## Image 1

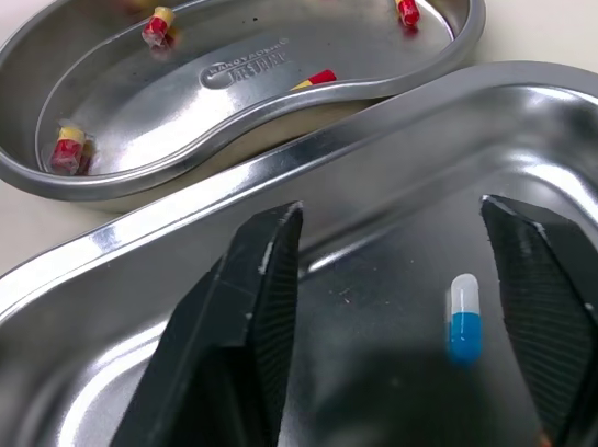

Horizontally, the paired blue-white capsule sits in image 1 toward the right.
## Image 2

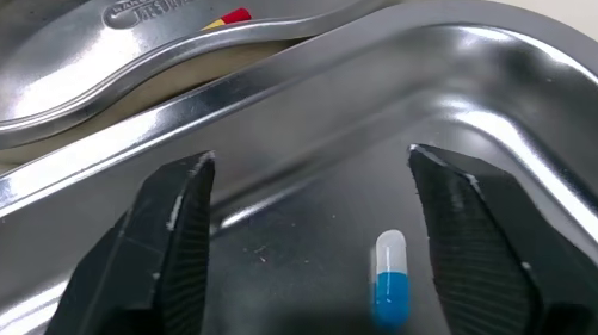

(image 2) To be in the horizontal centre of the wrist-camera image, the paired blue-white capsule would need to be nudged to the left.
